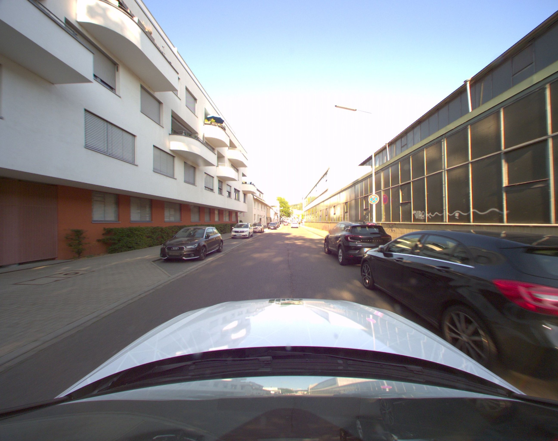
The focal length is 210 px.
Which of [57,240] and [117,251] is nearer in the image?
[57,240]

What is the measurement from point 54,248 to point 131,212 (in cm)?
442

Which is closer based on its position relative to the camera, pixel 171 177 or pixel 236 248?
pixel 236 248

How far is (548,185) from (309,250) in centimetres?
834

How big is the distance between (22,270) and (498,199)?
585 inches

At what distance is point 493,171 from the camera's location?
5.84 m

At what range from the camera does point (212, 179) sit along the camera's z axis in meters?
21.2

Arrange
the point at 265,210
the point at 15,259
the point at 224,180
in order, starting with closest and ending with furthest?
the point at 15,259 < the point at 224,180 < the point at 265,210

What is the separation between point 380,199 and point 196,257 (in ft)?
35.5

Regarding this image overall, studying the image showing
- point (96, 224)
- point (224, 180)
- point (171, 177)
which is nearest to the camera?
point (96, 224)

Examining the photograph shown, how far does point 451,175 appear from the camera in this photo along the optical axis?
7.33 meters

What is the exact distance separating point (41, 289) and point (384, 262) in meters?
7.95

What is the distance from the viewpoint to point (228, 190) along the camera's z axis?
26236 mm

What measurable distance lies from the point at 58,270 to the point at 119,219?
5401mm

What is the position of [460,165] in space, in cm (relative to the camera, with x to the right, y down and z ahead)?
(587, -174, 689)

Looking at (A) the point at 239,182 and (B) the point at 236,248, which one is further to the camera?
(A) the point at 239,182

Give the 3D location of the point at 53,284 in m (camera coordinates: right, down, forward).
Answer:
(-5.95, 1.67, 5.41)

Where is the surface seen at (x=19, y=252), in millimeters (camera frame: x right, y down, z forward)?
(-9414, 1180, 7459)

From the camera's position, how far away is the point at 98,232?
10443mm

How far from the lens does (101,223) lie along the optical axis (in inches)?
415

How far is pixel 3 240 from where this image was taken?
279 inches

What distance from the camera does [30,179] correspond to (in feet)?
24.0

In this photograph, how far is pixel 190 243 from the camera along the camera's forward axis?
8489mm
